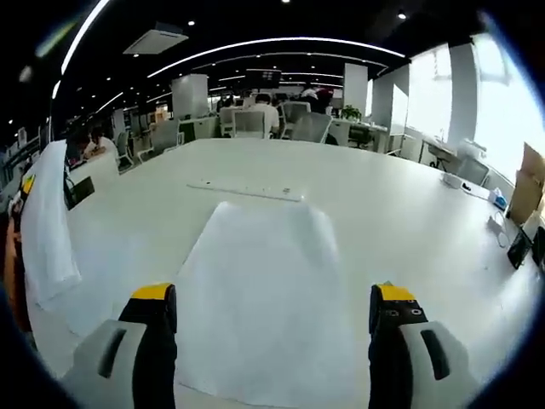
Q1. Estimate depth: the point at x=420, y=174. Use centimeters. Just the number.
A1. 55.3

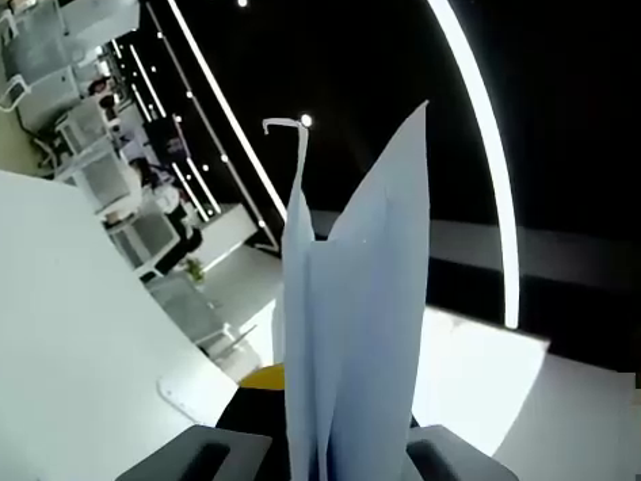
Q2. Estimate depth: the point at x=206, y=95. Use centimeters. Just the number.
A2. 454.7

